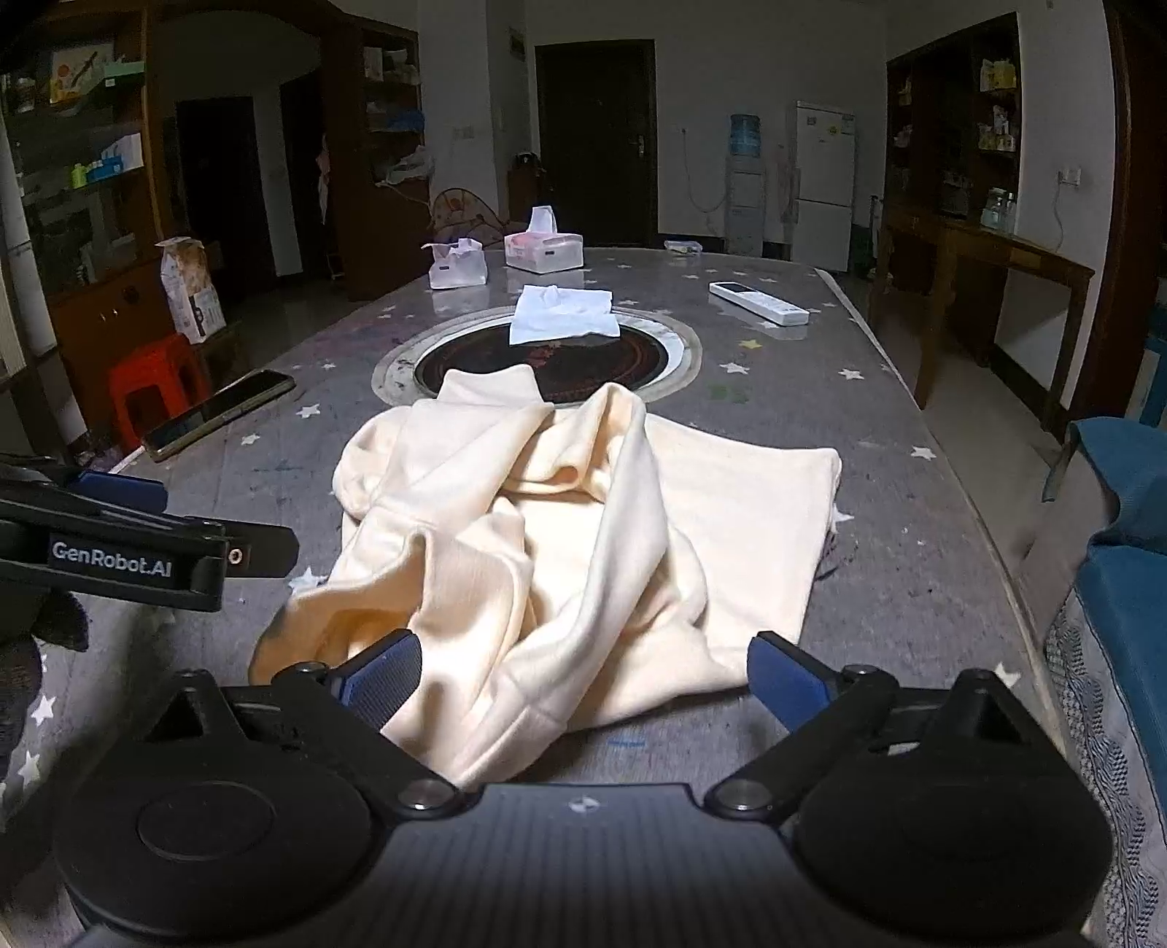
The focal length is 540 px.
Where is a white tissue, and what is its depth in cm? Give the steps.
Location: (545, 311)
Endpoints: (514, 315), (611, 308)
Apparent size = √((611 − 514)² + (315 − 308)²) = 97 px
Actual size ≈ 11.1 cm
Depth = focal length × actual size / apparent size = 540 × 11.1 / 97 = 61.8 cm
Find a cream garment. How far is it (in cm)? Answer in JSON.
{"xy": [597, 587], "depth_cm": 16.3}
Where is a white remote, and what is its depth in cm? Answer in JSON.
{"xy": [755, 301], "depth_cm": 58.8}
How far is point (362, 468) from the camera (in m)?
0.297
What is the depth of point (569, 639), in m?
0.147
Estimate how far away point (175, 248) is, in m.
1.506
